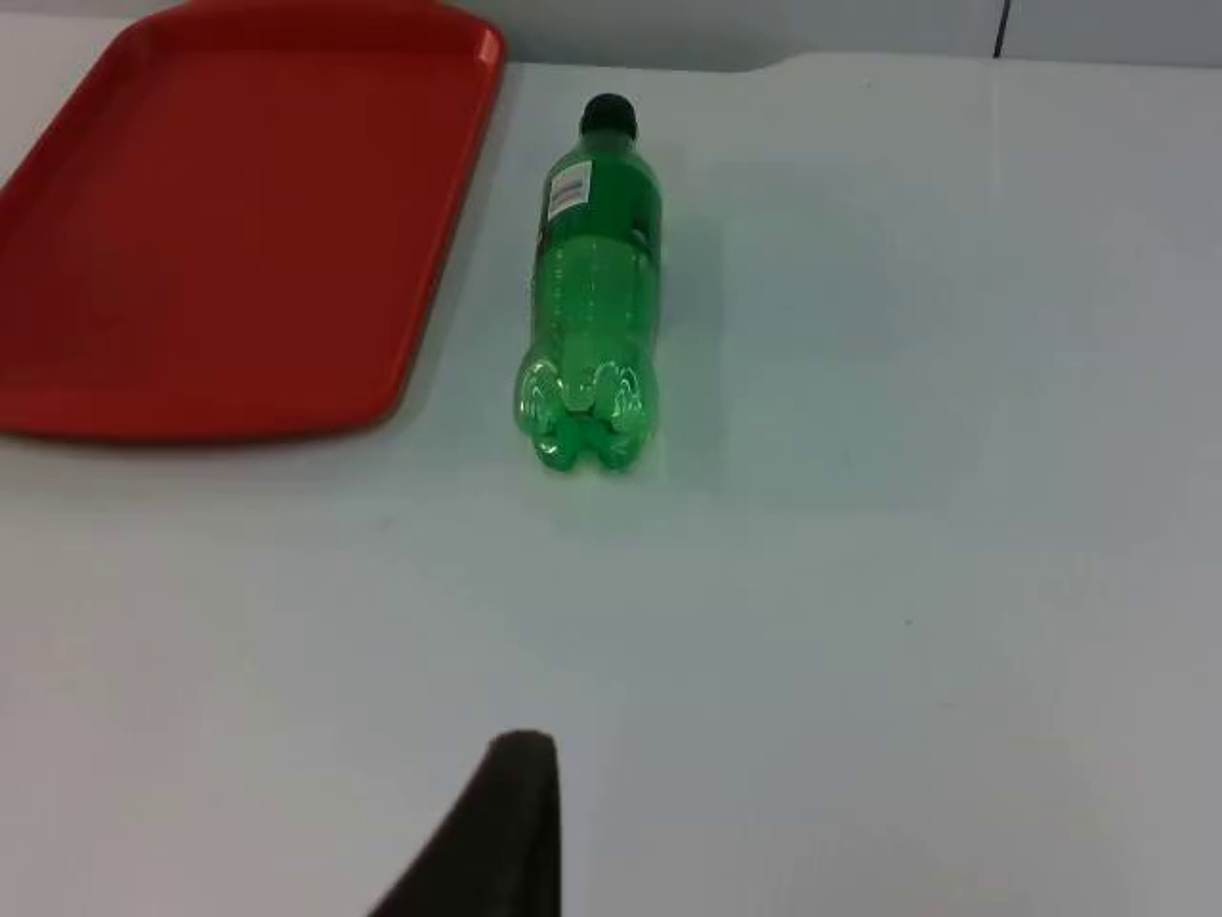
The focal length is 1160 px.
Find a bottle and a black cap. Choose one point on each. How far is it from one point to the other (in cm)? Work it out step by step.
Bottle: at (587, 386), depth ≈ 48.0 cm
Black cap: at (608, 113), depth ≈ 61.4 cm
Gap in the image plane ≈ 15.6 cm
Depth gap = 61.4 - 48.0 = 13.4 cm
Total distance = sqrt(gap in the image plane^2 + depth gap^2) = sqrt(15.6^2 + 13.4^2) = 20.6 cm
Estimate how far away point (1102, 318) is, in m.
0.554
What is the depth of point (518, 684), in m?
0.444
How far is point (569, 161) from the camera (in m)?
0.566
